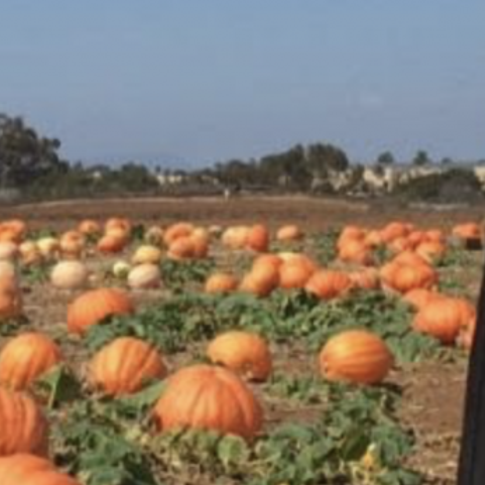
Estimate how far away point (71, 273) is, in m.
17.000
